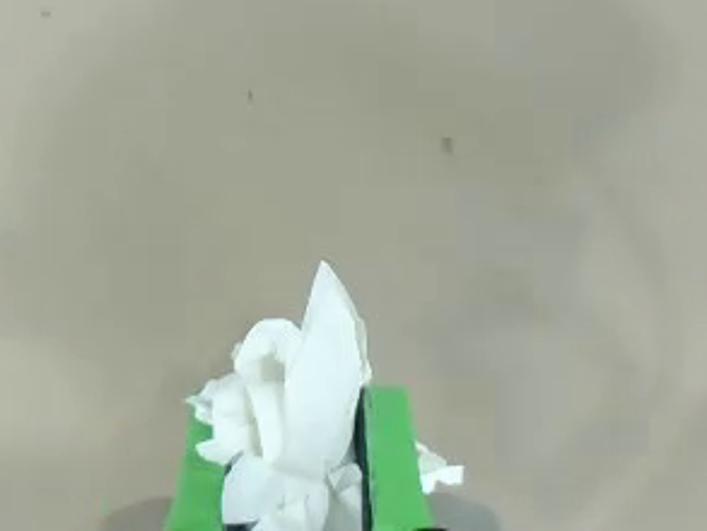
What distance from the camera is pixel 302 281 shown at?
0.20 metres

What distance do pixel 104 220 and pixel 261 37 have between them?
53mm

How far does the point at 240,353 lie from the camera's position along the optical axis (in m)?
0.14

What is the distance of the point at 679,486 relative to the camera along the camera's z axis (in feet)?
0.77

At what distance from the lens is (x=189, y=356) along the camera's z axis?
0.673ft

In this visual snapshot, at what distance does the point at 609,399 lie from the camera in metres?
0.22

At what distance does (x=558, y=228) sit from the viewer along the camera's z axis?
19.8 cm

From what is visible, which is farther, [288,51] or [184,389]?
[184,389]

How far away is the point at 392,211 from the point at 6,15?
3.67 inches

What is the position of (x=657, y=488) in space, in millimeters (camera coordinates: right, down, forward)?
(86, 64, 235)

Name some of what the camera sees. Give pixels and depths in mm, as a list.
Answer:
- crumpled paper (310,372): 138 mm

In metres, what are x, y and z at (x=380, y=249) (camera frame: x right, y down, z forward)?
(0.006, -0.003, 0.197)

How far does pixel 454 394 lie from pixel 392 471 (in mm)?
93

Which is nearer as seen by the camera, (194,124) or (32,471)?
(194,124)

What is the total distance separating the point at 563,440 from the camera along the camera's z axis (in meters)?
0.22

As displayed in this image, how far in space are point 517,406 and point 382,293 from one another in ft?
0.16

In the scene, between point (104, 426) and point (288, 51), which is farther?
point (104, 426)

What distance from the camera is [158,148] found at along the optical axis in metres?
0.18
